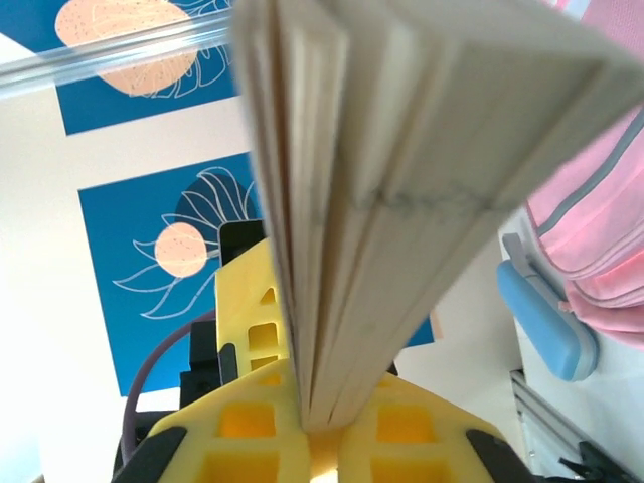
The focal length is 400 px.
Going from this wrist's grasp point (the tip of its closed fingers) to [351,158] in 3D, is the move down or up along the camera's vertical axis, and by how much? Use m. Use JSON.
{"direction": "up", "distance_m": 0.044}

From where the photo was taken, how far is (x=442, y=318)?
0.71 m

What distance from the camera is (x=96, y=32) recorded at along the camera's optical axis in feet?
2.23

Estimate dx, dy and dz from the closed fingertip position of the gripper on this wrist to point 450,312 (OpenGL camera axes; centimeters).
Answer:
(23.2, -9.3, -61.3)

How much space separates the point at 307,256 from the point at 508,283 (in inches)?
21.36

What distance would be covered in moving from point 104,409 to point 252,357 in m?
0.78

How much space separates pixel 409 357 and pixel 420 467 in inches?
27.31

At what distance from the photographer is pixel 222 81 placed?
73.1 cm

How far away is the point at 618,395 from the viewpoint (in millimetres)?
409

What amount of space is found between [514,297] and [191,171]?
1.877 ft

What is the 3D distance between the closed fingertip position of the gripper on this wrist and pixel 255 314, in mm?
45

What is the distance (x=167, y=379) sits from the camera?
0.71 metres

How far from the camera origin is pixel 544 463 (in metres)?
0.64

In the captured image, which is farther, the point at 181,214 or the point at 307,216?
the point at 181,214

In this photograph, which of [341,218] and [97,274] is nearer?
[341,218]

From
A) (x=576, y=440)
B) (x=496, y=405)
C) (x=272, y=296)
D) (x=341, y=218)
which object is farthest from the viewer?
(x=496, y=405)

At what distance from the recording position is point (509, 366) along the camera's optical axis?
71.0 cm

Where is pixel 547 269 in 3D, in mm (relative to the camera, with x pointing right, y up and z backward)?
(290, -35, -499)

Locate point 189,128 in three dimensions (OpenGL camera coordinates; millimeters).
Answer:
(-242, 210, -731)

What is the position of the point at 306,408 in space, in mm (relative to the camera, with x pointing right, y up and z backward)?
(-2, -28, -66)

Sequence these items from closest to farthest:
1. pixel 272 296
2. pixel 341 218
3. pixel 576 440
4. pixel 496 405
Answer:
pixel 341 218, pixel 272 296, pixel 576 440, pixel 496 405

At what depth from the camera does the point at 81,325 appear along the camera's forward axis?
74.9 cm

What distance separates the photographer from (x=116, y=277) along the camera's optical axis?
732 millimetres

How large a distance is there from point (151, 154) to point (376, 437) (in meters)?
0.77

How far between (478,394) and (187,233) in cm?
60.8

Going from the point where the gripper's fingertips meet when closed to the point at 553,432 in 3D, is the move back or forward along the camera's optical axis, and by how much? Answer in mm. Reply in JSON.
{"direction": "forward", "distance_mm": 485}
